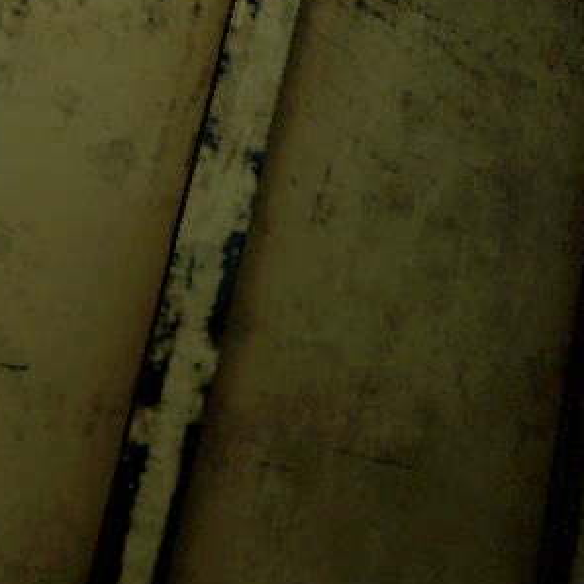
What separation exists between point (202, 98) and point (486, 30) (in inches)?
32.9

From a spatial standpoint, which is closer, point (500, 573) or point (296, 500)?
point (296, 500)

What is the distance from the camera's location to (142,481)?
1.27 metres

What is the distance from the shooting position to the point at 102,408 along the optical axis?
52.1 inches

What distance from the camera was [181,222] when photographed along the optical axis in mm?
1314

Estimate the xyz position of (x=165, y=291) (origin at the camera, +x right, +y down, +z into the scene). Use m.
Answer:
(-0.25, 0.00, 1.29)

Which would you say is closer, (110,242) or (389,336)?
(110,242)

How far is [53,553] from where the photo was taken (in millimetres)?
1286

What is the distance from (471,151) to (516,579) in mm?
1160

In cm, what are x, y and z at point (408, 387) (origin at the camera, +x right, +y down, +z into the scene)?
(30, 24, 156)

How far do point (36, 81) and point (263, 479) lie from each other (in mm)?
963

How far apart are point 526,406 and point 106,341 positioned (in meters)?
1.11

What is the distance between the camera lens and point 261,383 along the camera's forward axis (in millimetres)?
1436

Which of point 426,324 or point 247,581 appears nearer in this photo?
point 247,581

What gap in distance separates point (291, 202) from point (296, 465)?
2.00 ft

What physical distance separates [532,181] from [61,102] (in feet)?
3.98

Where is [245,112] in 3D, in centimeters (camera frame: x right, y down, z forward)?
(-9, -39, 136)

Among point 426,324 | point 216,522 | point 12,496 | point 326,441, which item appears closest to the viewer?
point 12,496

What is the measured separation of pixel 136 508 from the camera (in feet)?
4.14

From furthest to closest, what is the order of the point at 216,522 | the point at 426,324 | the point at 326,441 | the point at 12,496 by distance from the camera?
the point at 426,324 > the point at 326,441 > the point at 216,522 > the point at 12,496

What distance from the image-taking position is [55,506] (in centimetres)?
129

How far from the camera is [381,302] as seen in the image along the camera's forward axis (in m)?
1.54

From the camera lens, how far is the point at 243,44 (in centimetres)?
137
